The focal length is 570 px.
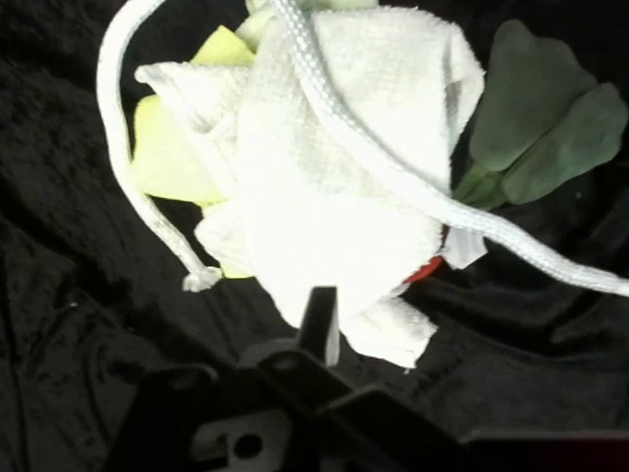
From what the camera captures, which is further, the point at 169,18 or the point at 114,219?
the point at 114,219

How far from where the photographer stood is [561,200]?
0.356 m

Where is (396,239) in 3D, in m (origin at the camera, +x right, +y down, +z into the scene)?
(0.044, 0.002, 0.299)

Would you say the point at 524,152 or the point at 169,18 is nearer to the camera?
the point at 524,152

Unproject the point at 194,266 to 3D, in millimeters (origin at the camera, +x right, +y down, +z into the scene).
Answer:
(-91, 23, 454)

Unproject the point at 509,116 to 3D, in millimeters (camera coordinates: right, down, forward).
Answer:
(106, -65, 297)

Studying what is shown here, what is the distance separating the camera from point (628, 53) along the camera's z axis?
0.315 metres

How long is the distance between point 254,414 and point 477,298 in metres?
0.314

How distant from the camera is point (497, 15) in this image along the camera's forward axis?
337mm

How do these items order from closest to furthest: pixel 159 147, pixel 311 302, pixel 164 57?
1. pixel 311 302
2. pixel 159 147
3. pixel 164 57

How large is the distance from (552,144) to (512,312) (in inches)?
5.70

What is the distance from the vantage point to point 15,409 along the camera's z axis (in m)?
0.623

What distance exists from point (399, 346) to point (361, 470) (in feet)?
1.101

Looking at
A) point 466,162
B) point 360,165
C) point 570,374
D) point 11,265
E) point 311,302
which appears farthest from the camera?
point 11,265

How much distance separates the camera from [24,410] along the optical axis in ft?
2.037

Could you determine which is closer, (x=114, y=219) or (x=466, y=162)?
(x=466, y=162)

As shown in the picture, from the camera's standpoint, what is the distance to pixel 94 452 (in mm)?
607

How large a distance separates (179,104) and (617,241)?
11.28 inches

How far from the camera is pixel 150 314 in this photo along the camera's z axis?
0.513 metres

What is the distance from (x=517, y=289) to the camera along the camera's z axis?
0.386 meters

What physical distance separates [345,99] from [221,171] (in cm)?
8.9

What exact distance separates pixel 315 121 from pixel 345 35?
0.164ft

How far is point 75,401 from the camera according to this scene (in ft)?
1.934
